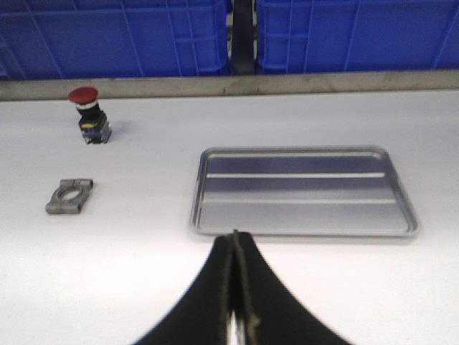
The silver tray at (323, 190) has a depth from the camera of 40 cm.
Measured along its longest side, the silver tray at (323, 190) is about 23 cm.
